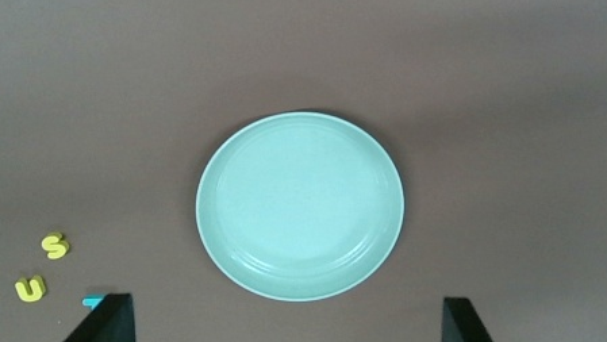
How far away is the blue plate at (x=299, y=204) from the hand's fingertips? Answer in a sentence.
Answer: I estimate 0.358 m.
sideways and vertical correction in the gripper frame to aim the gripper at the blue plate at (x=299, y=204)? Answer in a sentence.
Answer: Move the gripper 0.014 m to the left and 0.067 m down.
